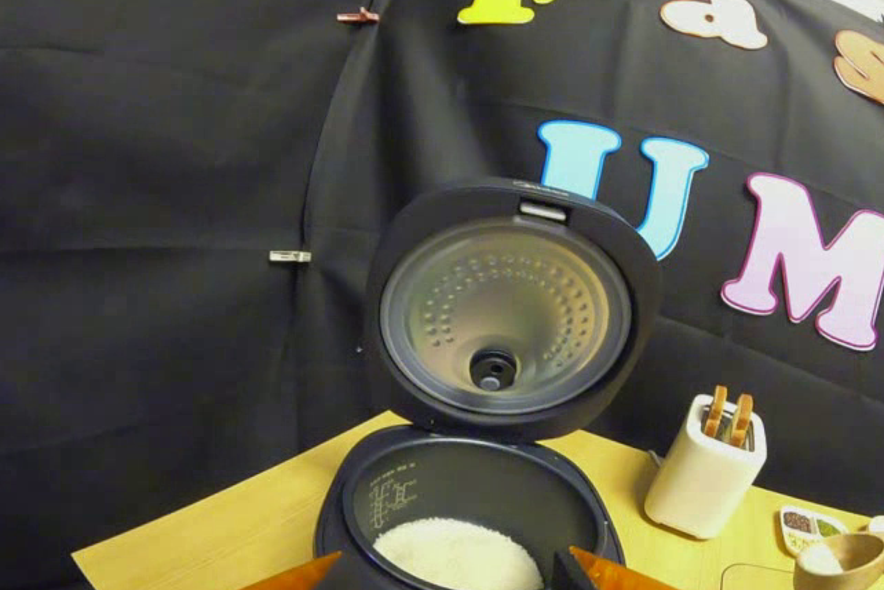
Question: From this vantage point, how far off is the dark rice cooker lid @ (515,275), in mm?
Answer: 331 millimetres from the camera.

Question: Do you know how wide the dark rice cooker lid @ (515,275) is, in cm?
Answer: That'd be about 22.9 centimetres.

